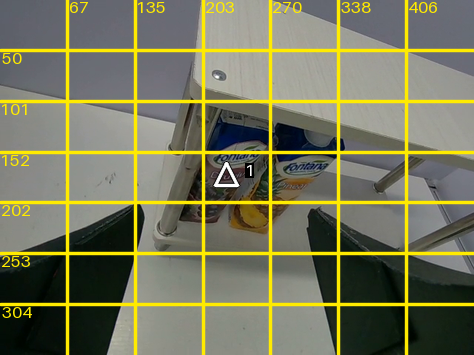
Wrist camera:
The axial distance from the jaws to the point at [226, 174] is 14.0 centimetres.
